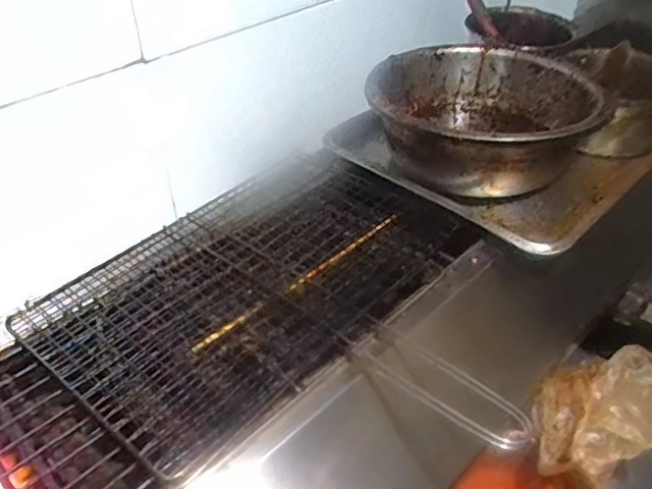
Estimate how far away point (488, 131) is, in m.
0.65
